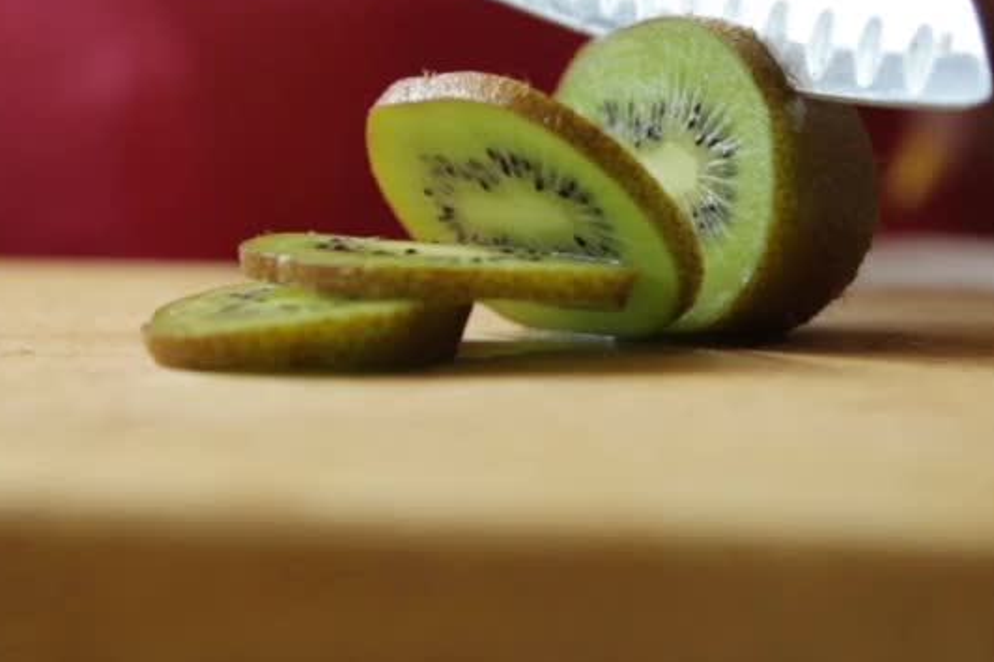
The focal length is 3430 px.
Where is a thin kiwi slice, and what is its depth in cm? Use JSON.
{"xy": [434, 272], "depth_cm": 46.2}
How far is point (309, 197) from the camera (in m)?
0.784
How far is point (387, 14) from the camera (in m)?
0.766
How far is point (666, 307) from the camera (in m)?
0.489
